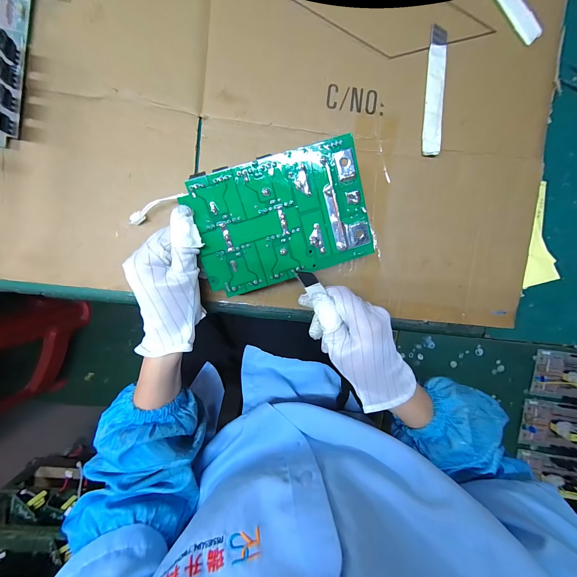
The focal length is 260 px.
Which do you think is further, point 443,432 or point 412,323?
point 412,323

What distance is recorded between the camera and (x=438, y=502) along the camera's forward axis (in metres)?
0.196

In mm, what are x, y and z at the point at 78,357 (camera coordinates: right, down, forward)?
(-763, 252, 961)

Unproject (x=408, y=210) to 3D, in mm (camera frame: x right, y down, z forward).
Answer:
(140, -92, 310)

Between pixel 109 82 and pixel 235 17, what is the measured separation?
0.150 m

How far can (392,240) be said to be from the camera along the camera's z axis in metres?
0.311

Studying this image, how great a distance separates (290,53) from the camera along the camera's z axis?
0.285 metres

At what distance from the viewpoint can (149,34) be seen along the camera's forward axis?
279mm

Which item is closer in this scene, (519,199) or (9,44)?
(9,44)

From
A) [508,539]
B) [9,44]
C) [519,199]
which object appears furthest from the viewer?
[519,199]

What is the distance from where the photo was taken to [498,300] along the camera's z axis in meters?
0.324

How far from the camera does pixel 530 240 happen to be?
320mm

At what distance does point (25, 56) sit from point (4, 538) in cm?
114.8

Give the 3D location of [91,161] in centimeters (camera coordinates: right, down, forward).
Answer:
(-21.0, -13.5, 28.2)

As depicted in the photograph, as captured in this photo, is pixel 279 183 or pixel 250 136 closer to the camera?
pixel 279 183

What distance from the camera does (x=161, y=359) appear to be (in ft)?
0.831

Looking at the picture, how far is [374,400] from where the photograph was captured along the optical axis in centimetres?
25.6

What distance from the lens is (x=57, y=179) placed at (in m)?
0.283

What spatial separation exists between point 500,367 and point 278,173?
0.694 metres

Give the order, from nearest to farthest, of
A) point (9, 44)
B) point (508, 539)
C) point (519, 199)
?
point (508, 539)
point (9, 44)
point (519, 199)

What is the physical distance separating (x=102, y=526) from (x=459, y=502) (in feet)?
1.030

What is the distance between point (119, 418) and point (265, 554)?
0.183 meters

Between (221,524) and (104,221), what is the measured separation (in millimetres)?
309
